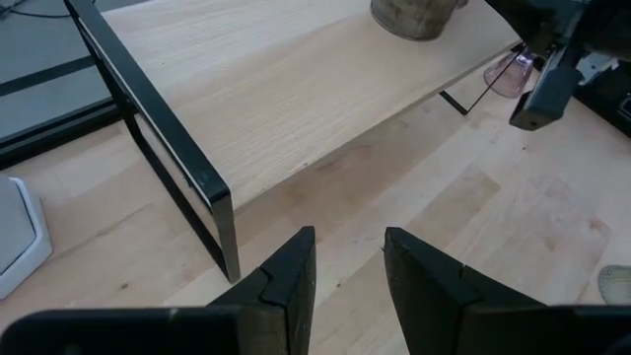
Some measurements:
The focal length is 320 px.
[request] In a straight line, how far is the squat silvery metal cylinder holder @ (415, 19) from the fingertips? Reply in plain English.
[reply] From the fingertips, the distance to the squat silvery metal cylinder holder @ (415, 19) comes to 26.6 cm.
